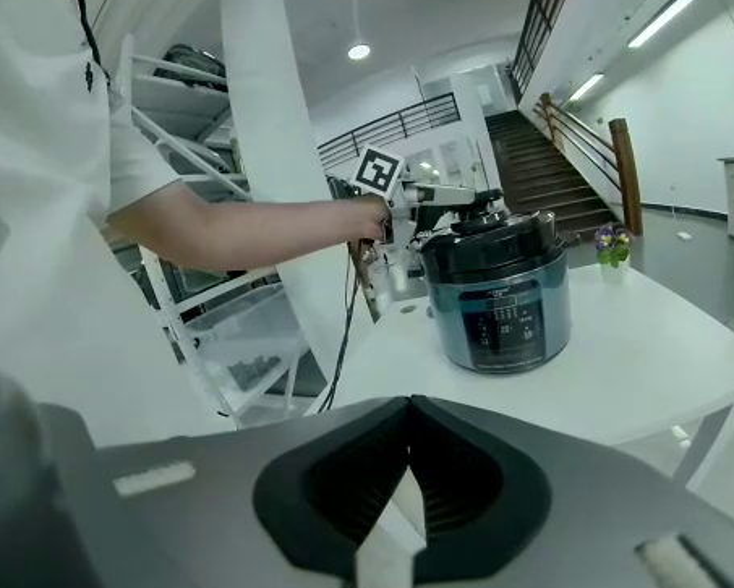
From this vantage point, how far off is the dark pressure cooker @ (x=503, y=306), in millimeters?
About 289 mm from the camera.
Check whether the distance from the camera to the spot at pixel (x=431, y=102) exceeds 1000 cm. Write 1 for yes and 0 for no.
0
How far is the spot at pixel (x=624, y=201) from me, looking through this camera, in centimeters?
Around 161.6 cm.
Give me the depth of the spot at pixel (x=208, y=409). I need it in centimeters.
Roughly 81.5 cm from the viewpoint.
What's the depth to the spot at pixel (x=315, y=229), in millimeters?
Somewhere near 372 mm.
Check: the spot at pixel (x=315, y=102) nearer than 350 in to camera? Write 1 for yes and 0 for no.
1
